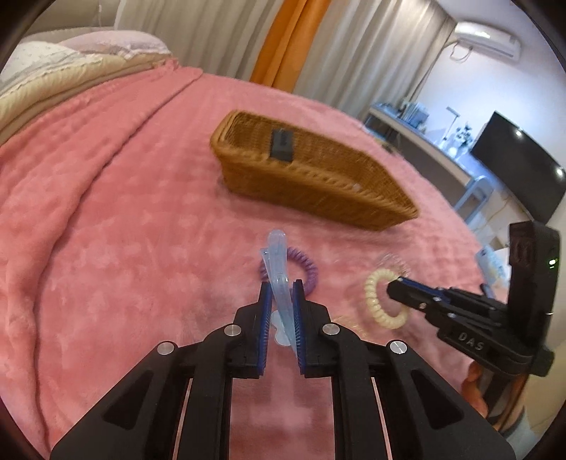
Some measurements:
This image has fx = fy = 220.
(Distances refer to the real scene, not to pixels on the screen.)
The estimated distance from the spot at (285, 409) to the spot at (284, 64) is 83 inches.
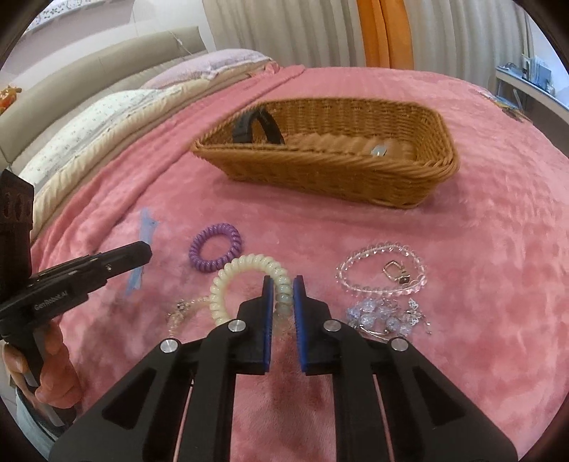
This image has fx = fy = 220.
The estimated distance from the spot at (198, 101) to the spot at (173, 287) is 28 inches.
